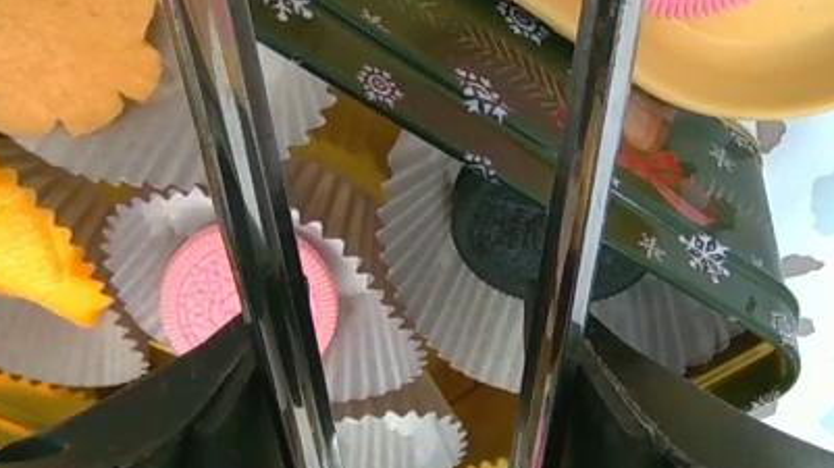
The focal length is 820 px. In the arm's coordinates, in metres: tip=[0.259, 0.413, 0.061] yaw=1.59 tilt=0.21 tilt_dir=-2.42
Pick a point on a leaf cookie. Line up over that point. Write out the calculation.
Leaf cookie: at (40, 28)
Spot straight below the gripper: (436, 188)
Error right in the image ≈ -0.075 m
Error up in the image ≈ 0.034 m
Image right, in the arm's axes = (cos(yaw), sin(yaw)) = (cos(1.59), sin(1.59)) = (-0.019, 1.000)
Image up, in the arm's axes = (-sin(yaw), cos(yaw)) = (-1.000, -0.019)
Move = error right * image right + error up * image up = -0.075 * (-0.019, 1.000) + 0.034 * (-1.000, -0.019) = (-0.033, -0.076) m
Target = tip + move = (0.259, 0.413) + (-0.033, -0.076) = (0.226, 0.337) m
Length of the move = sqrt((-0.033)^2 + (-0.076)^2) = 0.083 m
Lined up before moving (within 0.02 m)? 0.083 >= 0.02, so no
